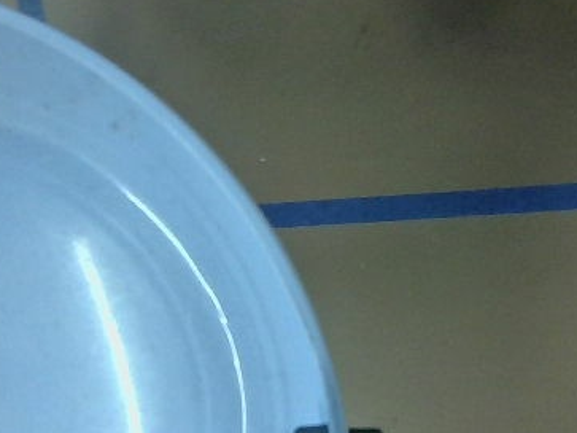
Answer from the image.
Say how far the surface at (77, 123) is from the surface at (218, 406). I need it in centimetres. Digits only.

8.4

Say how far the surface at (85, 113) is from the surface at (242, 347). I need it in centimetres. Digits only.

7.3

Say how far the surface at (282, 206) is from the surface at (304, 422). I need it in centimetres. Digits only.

11.4

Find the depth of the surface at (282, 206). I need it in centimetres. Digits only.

28.2

